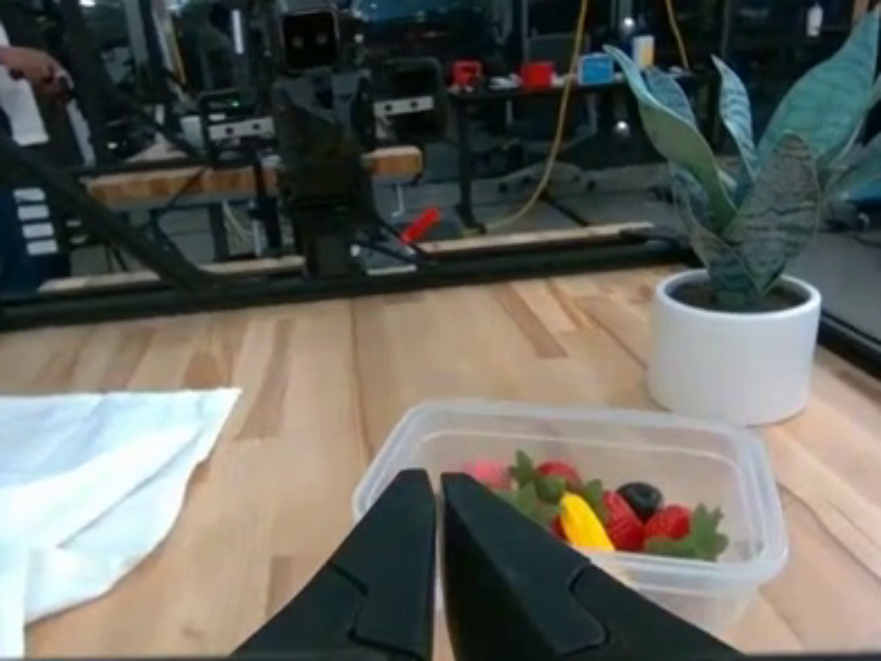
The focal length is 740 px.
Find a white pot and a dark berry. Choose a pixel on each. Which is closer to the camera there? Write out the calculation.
White pot: pixel (729, 369), depth: about 45.4 cm
Dark berry: pixel (643, 495), depth: about 36.1 cm
Depths: 36.1 < 45.4
Closer to the camera: dark berry
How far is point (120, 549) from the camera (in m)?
0.382
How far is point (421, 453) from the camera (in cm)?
38.4
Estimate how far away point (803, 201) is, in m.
0.419
